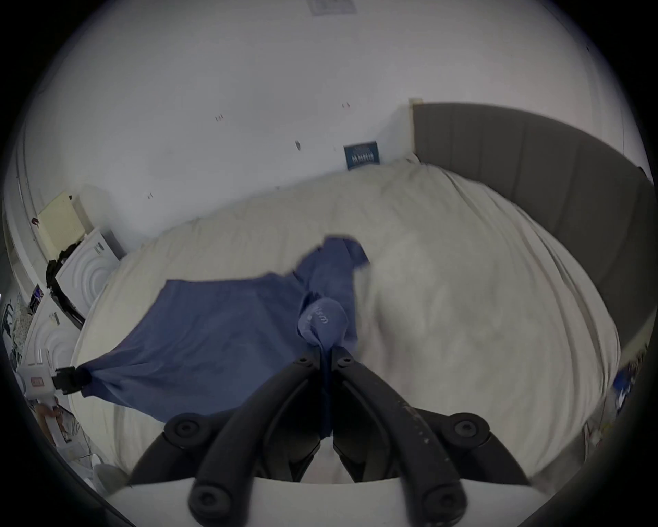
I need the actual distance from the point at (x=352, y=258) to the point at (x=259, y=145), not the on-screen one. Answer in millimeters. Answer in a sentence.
Measured in 3D, the distance from the point at (x=352, y=258) to the point at (x=259, y=145) is 829 millimeters.
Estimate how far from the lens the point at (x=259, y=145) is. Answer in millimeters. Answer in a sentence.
In this image, the depth of the point at (x=259, y=145) is roughly 814 millimeters.
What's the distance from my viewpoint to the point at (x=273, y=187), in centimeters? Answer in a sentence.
In camera coordinates, the point at (x=273, y=187) has a depth of 96.9 centimeters.
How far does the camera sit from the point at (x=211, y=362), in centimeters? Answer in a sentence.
The distance from the camera to the point at (x=211, y=362) is 25.4 centimeters.
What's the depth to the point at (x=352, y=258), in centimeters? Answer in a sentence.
The point at (x=352, y=258) lies at roughly 37.0 centimeters from the camera.
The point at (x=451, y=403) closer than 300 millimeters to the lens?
yes
